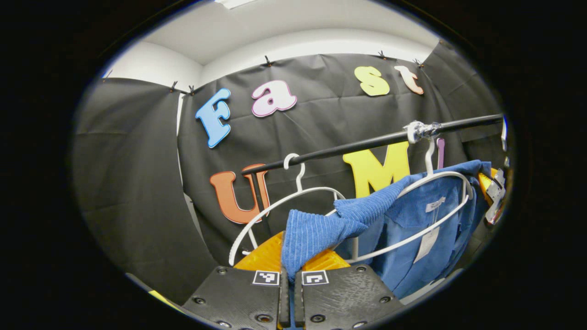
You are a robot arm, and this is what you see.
How far from the camera would you say the blue corduroy garment at (317, 234) is, in centimeters? A rough figure will do. Just the number.
=> 10
how far is it the blue corduroy garment at (317, 234) to the surface at (281, 188)
I need it in centimeters. A rough figure will do. Just the number.
=> 46
Report the depth value at the surface at (290, 252). I need it in centimeters. A rough figure will do. Just the number.
=> 9
So how far away from us is the surface at (281, 188) in this picture, in centimeters? A rough figure will do. Just the number.
=> 56
Depth of the surface at (265, 200) from the viewer, in centimeters? A rough figure will do. Just the number.
=> 56
Tell me the distance from the viewpoint to the surface at (228, 155). I need it in centimeters. A rough figure will do. Just the number.
=> 60
